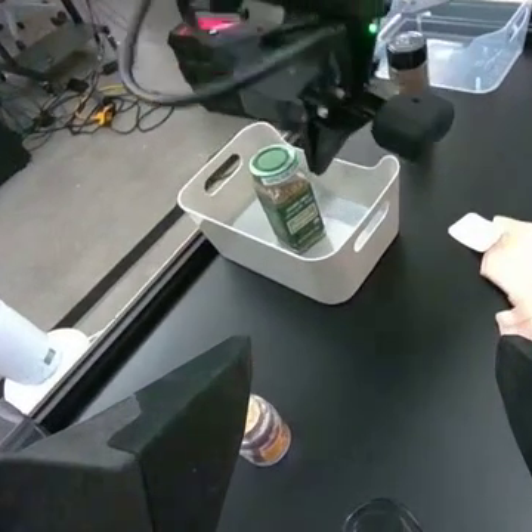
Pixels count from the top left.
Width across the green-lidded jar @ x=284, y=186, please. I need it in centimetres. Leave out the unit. 4.8
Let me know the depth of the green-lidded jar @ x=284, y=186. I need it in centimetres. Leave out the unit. 42.4
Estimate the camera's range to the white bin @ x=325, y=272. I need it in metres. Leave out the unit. 0.411
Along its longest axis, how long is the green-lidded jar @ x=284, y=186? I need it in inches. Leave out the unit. 4.2
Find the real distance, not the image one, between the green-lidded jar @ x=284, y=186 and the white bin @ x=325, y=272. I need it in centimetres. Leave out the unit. 8.5
